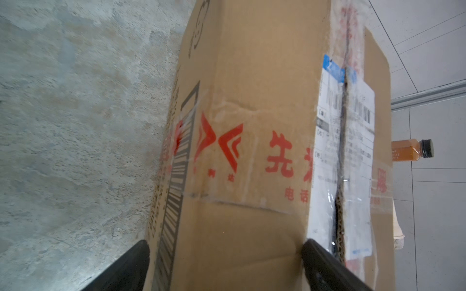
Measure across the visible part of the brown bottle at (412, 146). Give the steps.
Actual span ~ 5.2 cm
Endpoints: (412, 139), (412, 160)
Apparent span = 160 - 139 = 21 px
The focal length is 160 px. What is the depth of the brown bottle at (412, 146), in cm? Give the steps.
Depth = focal length * actual span / apparent span = 160 * 5.2 / 21 = 39.6 cm
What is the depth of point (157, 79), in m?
0.172
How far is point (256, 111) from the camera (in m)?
0.077
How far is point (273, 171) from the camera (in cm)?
7.9
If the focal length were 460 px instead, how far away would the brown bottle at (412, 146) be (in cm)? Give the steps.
Depth = focal length * actual span / apparent span = 460 * 5.2 / 21 = 113.9 cm
